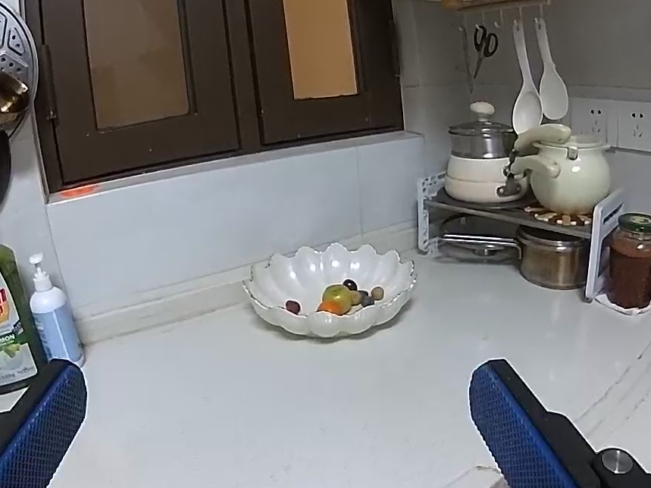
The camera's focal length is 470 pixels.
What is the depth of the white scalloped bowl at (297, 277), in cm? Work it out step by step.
Physical span ≈ 27.7 cm
Opposite edges: (249, 299), (414, 282)
Apparent span = sqrt((414 - 249)^2 + (299 - 282)^2) = 166 px
Distance from the camera = focal length * physical span / apparent span = 470 * 27.7 / 166 = 78.4 cm
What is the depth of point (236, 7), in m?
0.819
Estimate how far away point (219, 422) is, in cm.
53.0
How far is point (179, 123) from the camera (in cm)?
82.5
